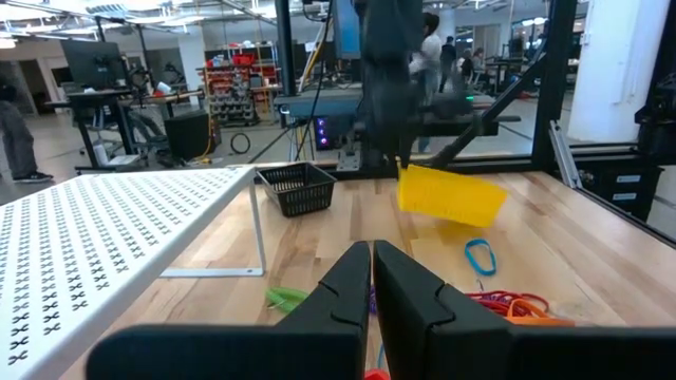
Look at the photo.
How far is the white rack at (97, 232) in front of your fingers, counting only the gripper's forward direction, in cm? About 13.0 centimeters.
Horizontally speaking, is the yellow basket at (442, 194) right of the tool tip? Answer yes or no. Yes.
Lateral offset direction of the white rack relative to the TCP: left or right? Hmm, left.
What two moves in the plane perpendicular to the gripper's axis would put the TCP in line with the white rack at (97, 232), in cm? To center the white rack at (97, 232) on the tool axis, the gripper moves 19.2 centimeters to the left and 5.8 centimeters down.
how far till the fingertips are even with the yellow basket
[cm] About 36.3 centimeters along the axis.
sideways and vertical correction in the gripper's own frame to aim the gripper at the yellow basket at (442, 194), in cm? The gripper should go 13.3 centimeters to the right and 11.3 centimeters down.
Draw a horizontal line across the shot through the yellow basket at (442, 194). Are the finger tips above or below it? The finger tips appear below the yellow basket at (442, 194) in the shot.
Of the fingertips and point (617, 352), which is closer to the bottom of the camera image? Point (617, 352) is nearer the bottom of the camera image than the fingertips.
